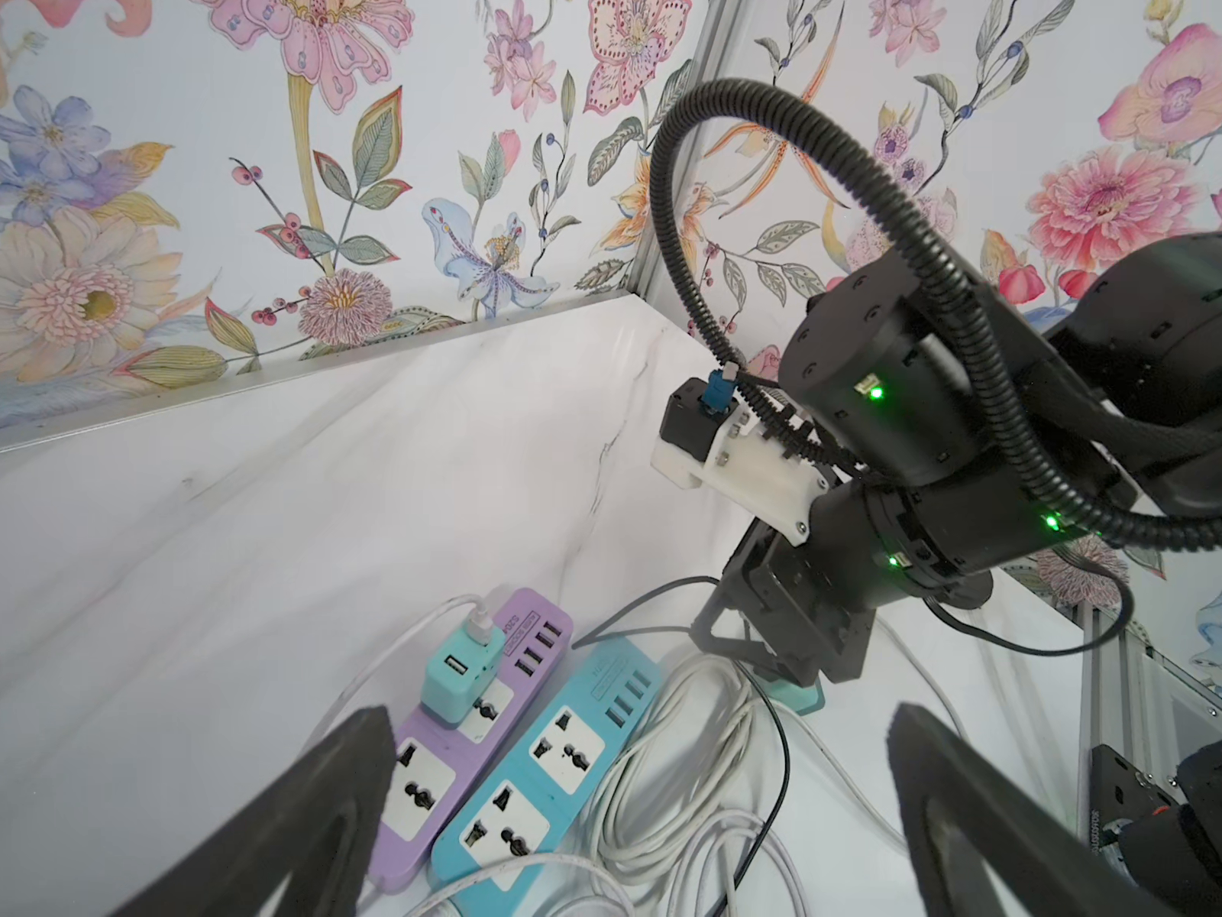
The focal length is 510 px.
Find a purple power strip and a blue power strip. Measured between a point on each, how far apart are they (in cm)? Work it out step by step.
Purple power strip: at (444, 759), depth ≈ 27.3 cm
Blue power strip: at (515, 819), depth ≈ 26.2 cm
Offset across the image ≈ 4.6 cm
Depth offset = 27.3 − 26.2 = 1.1 cm
Total distance = √(offset across the image² + depth offset²) = √(4.6² + 1.1²) = 4.7 cm
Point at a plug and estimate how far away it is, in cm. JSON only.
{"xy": [463, 663], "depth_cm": 26.9}
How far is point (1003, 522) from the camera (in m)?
0.178
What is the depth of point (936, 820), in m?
0.082
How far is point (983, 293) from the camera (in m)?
0.145
